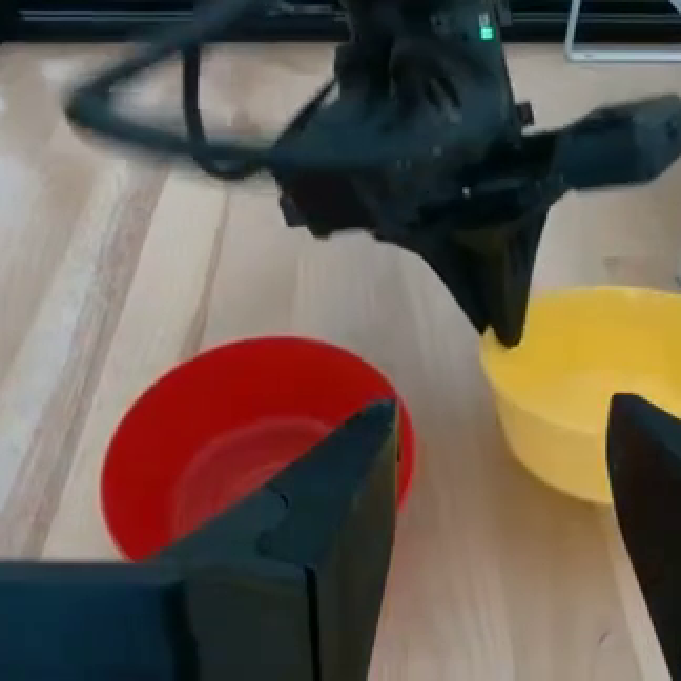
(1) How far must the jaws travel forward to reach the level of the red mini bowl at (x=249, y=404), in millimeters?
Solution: 182 millimeters along the approach axis.
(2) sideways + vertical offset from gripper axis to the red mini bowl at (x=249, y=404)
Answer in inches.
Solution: You'd move 3.8 inches to the left and 3.8 inches down.
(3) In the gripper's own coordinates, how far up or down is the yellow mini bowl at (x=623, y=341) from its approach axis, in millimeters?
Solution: Go 75 millimeters down.
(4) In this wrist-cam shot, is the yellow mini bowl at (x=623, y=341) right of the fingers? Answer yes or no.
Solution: yes
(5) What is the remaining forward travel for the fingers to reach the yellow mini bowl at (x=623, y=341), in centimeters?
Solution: It's 20.6 centimeters.
